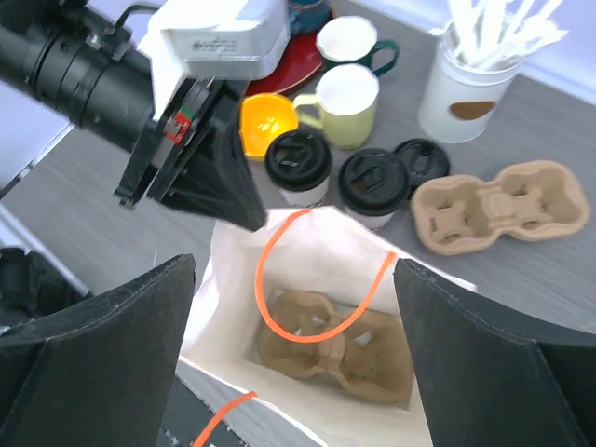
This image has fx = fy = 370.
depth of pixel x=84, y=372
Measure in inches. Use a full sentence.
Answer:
Looking through the camera, pixel x=84, y=372 is about 2.9 in away.
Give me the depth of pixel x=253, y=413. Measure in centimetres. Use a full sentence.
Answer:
Seen from the camera, pixel x=253, y=413 lies at a depth of 47.6 cm.
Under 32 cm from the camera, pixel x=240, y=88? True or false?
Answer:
True.
